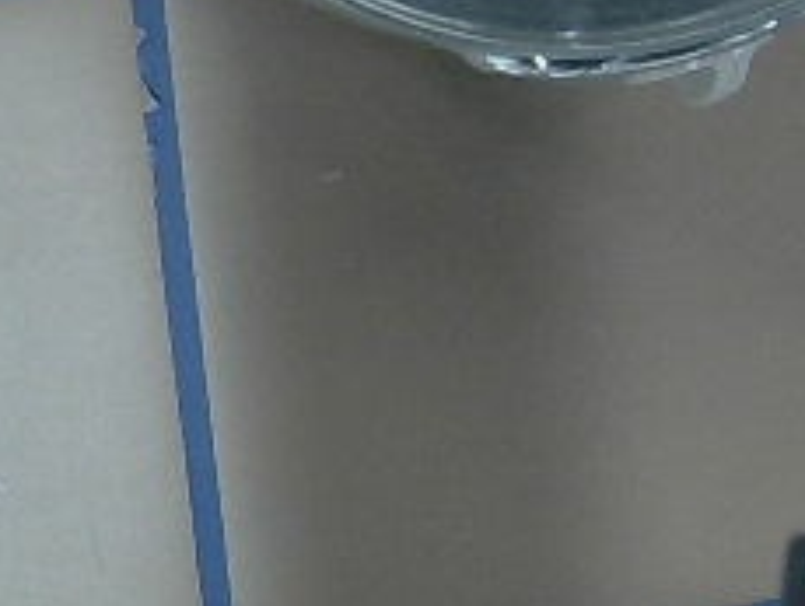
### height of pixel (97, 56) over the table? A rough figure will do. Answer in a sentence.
It's 0 centimeters up.

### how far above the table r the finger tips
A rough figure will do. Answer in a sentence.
I'd estimate 36 centimeters.

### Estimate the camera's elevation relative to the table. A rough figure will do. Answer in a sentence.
It's 51 centimeters up.

